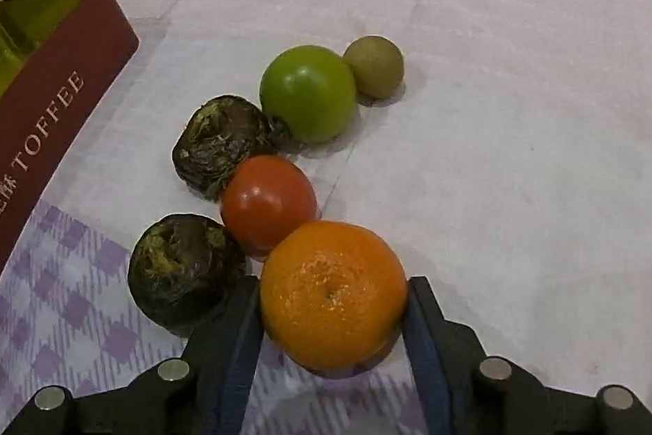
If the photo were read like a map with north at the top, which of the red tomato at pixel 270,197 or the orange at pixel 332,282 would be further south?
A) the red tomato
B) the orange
B
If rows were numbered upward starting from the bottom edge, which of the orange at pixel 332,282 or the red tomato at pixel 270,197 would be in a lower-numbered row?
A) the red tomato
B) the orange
B
